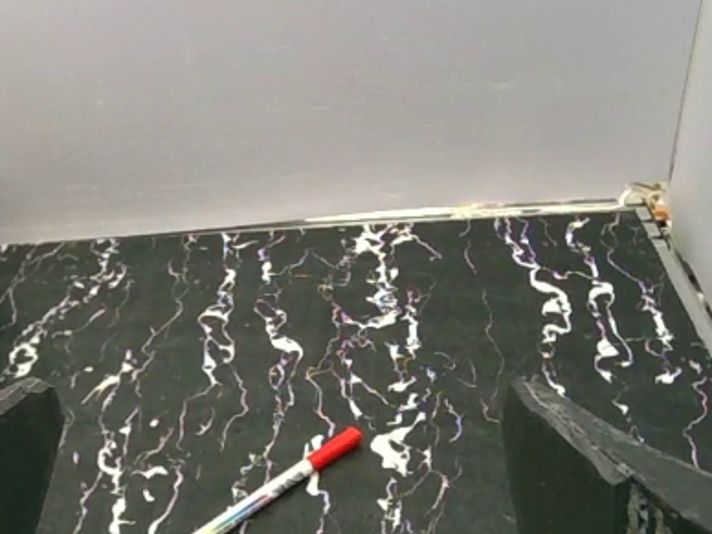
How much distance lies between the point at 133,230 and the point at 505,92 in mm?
385

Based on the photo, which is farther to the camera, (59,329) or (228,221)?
(228,221)

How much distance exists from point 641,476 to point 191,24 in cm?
67.7

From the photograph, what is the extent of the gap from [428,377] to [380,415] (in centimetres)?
5.3

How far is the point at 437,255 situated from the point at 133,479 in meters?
0.334

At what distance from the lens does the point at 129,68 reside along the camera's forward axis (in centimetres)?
72.2

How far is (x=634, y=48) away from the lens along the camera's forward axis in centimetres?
71.7

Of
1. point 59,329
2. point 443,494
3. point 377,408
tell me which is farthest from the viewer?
point 59,329

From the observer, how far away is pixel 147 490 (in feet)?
1.688

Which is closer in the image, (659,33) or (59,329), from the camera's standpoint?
(59,329)

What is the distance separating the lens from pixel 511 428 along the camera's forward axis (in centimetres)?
14.5

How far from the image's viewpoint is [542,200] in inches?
31.42

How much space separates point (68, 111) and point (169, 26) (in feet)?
0.433

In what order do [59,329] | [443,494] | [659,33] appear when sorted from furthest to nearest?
[659,33] → [59,329] → [443,494]

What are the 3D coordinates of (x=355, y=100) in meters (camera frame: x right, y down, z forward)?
(-0.002, -0.153, 0.742)

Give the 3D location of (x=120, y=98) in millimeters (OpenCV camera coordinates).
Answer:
(-220, -157, 738)

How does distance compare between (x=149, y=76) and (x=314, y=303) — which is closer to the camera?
(x=314, y=303)

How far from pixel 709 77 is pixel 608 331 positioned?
0.765ft

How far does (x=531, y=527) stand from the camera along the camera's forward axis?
132 millimetres

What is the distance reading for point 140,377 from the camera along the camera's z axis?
0.609m

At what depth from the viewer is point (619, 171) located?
784 millimetres

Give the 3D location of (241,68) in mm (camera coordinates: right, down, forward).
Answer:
(-105, -179, 725)

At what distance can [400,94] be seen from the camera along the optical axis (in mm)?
740
